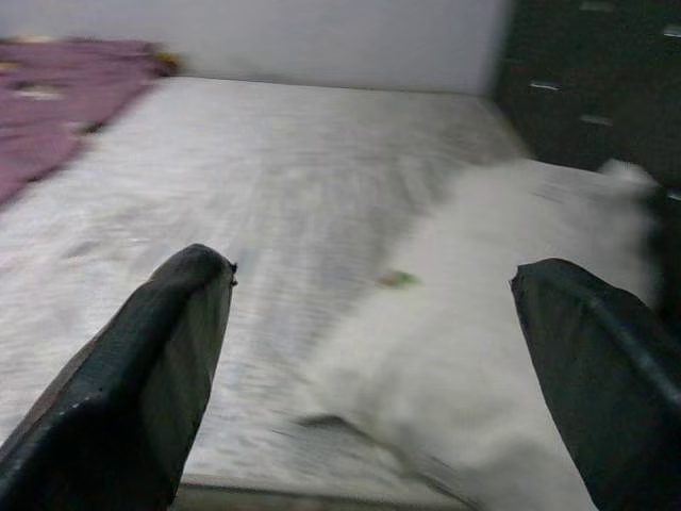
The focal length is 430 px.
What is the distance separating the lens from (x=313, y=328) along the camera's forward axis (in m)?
0.627

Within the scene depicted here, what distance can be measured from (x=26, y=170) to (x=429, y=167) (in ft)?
2.936

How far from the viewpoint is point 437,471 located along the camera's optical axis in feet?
1.494

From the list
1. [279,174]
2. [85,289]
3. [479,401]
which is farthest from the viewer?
[279,174]

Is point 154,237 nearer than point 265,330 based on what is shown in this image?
No

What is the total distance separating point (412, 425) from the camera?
0.452m

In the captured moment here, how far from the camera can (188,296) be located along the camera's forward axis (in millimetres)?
74

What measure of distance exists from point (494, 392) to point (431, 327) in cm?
9.0

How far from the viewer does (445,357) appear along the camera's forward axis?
0.442m

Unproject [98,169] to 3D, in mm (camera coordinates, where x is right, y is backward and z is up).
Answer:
(-540, -973, 189)

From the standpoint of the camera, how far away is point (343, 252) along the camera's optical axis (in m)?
0.771

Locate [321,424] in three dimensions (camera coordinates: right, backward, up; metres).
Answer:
(-0.020, -0.511, -0.200)

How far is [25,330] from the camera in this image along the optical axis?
612 millimetres

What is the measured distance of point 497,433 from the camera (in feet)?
1.316

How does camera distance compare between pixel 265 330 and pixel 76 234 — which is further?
pixel 76 234

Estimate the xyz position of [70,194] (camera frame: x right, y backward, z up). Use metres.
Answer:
(-0.553, -0.894, 0.124)

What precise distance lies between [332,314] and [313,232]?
215 millimetres

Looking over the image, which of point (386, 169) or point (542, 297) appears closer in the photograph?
point (542, 297)

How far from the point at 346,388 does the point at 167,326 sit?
46.2 centimetres

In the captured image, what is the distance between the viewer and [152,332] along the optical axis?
6.5cm

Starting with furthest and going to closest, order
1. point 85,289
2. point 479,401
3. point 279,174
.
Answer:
1. point 279,174
2. point 85,289
3. point 479,401

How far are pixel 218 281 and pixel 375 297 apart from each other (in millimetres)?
472

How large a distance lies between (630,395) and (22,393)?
65.0 centimetres
